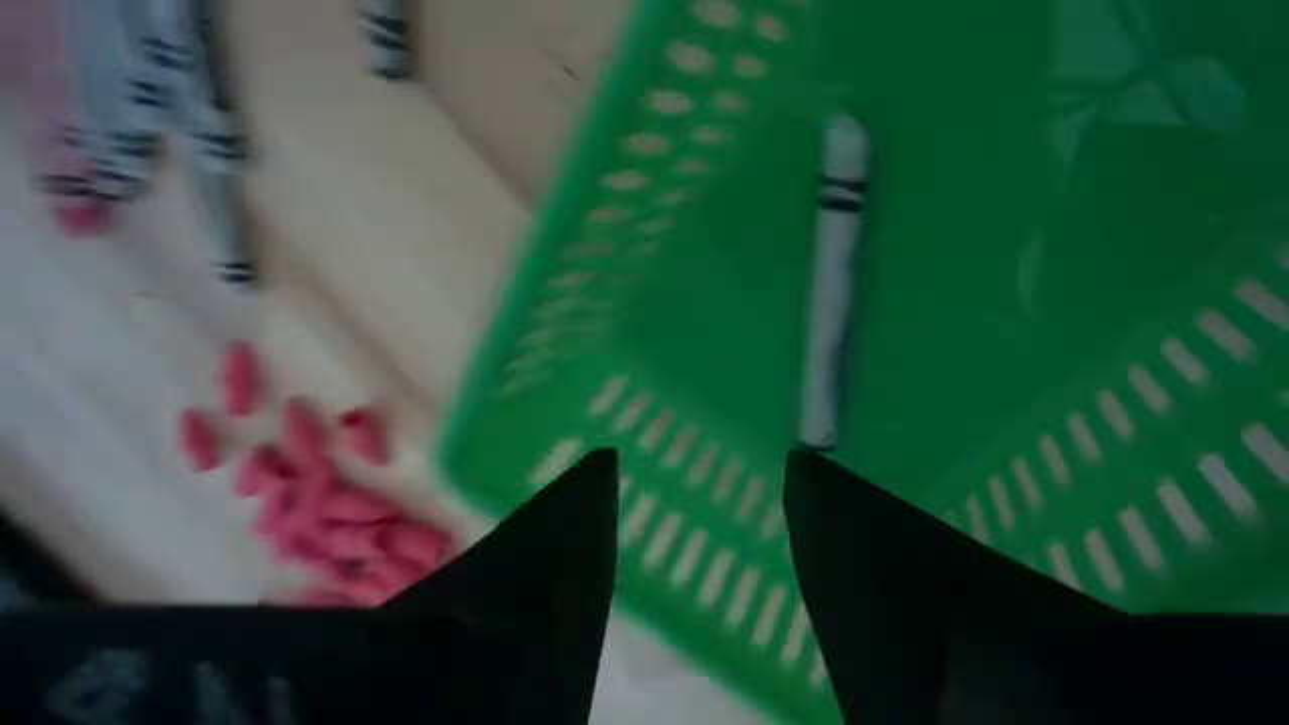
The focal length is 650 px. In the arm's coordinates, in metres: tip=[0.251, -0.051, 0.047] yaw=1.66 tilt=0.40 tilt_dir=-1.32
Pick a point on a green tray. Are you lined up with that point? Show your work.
Green tray: pixel (1068, 413)
Going straight down, the gripper lands at: (778, 364)
Error right in the image ~ 0.061 m
Error up in the image ~ -0.001 m
Image right, in the arm's axes = (cos(yaw), sin(yaw)) = (cos(1.66), sin(1.66)) = (-0.089, 0.996)
Image up, in the arm's axes = (-sin(yaw), cos(yaw)) = (-0.996, -0.089)
Move = error right * image right + error up * image up = 0.061 * (-0.089, 0.996) + (-0.001) * (-0.996, -0.089) = (-0.004, 0.061) m
New position = tip + move = (0.251, -0.051) + (-0.004, 0.061) = (0.247, 0.010) m
Length of the move = sqrt((-0.004)**2 + 0.061**2) = 0.061 m
Lined up (within 0.02 m)? 0.061 >= 0.02, so no
